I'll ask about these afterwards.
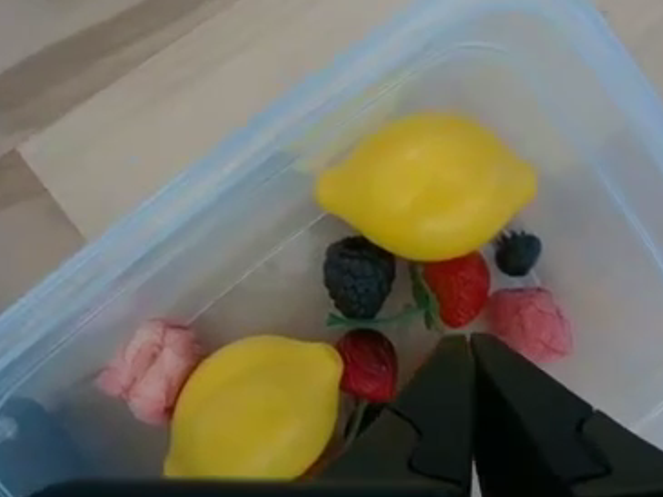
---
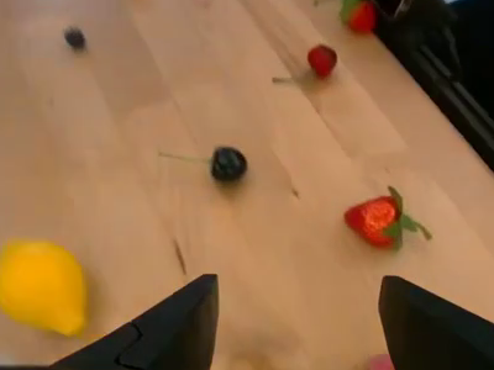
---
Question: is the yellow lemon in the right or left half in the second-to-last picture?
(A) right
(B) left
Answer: A

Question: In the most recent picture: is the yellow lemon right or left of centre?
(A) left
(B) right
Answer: A

